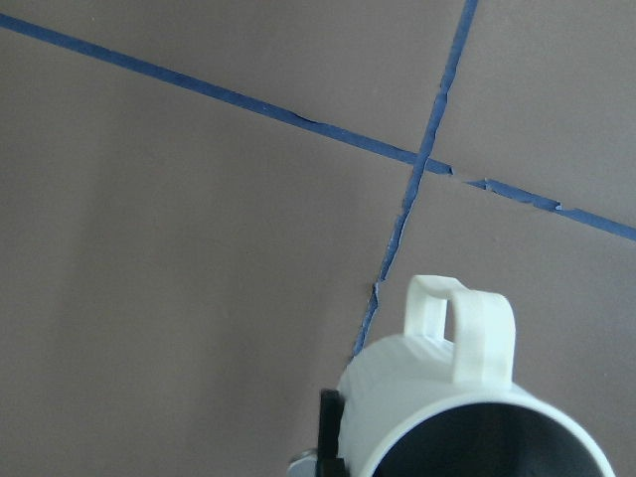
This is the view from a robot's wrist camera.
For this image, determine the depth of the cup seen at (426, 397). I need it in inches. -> 6.9
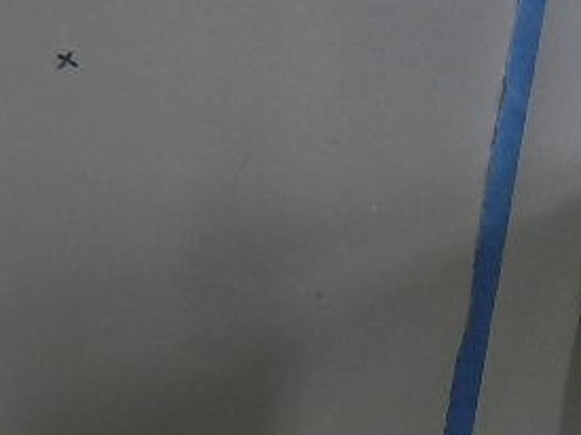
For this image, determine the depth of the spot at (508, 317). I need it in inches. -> 14.0
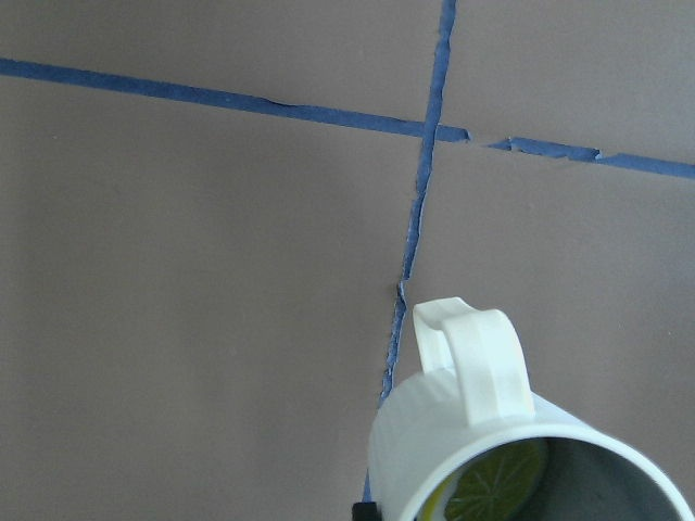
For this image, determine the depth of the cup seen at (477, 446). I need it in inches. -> 5.3
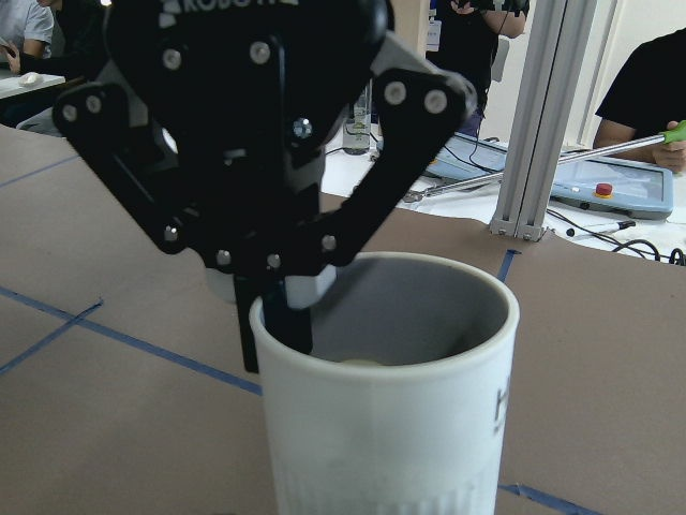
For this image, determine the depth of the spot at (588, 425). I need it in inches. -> 16.4
